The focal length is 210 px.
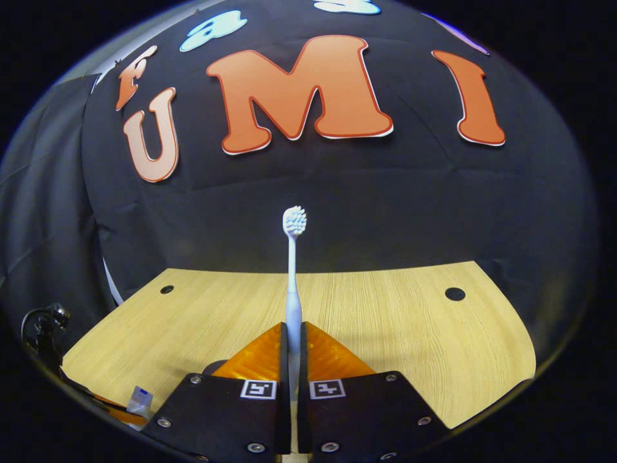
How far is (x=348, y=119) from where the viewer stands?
320mm

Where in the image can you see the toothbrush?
(294, 276)

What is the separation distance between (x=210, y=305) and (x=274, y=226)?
0.287 m

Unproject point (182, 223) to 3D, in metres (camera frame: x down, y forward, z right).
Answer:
(-0.030, 0.531, -0.372)

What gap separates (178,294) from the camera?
0.509 metres

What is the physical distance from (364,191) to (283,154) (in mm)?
180

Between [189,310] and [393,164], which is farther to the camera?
[189,310]

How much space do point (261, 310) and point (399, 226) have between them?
1.231 feet

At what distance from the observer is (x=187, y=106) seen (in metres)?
0.342

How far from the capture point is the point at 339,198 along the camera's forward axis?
1.362ft

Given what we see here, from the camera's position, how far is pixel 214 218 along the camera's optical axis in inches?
19.59

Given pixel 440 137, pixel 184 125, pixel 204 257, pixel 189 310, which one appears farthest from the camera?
pixel 204 257

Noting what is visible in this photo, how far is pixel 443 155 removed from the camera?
31.6 cm

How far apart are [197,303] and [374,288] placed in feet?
1.501

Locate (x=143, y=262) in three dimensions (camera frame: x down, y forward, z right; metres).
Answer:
(0.139, 0.620, -0.656)

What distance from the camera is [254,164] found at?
40.2 centimetres

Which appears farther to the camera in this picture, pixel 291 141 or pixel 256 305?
pixel 256 305

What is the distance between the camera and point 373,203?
40.7cm
